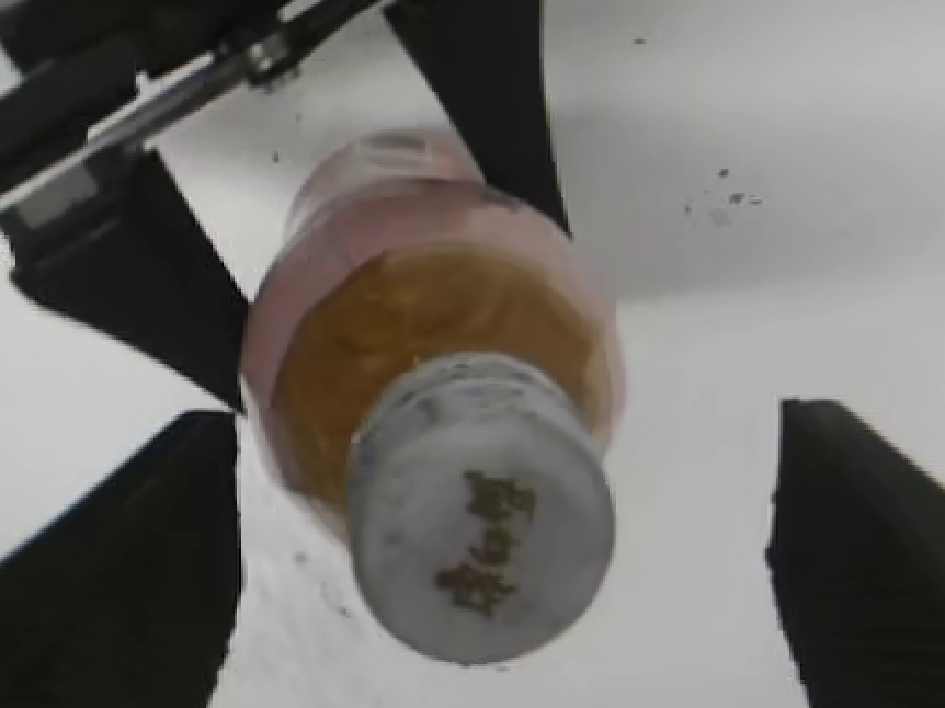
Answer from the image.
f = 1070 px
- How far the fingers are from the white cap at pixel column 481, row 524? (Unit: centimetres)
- 0.6 cm
